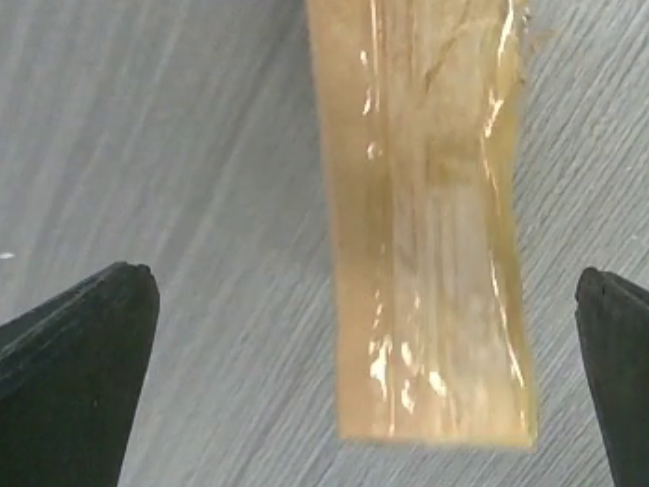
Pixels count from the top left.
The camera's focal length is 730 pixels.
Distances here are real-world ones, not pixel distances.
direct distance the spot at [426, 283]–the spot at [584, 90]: 113mm
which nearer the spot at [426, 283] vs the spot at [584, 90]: the spot at [426, 283]
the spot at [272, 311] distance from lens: 293mm
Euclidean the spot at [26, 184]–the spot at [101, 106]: 46mm
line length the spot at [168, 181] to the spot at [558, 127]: 144mm
